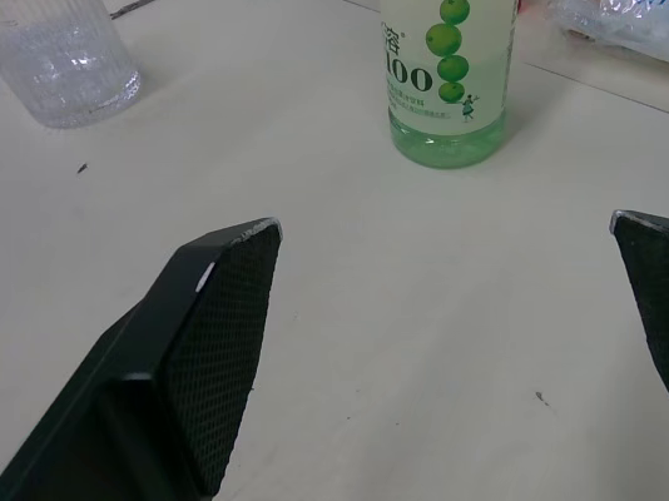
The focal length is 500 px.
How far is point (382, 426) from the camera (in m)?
0.173
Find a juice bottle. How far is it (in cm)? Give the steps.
Location: (450, 38)
Edges: (383, 33), (513, 33)
Span in the image = 513 − 383 = 130 px
Real span ≈ 5.8 cm
Distance = focal length × real span / span in the image = 500 × 5.8 / 130 = 22.3 cm
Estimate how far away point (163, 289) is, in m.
0.067
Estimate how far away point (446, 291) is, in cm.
20.9
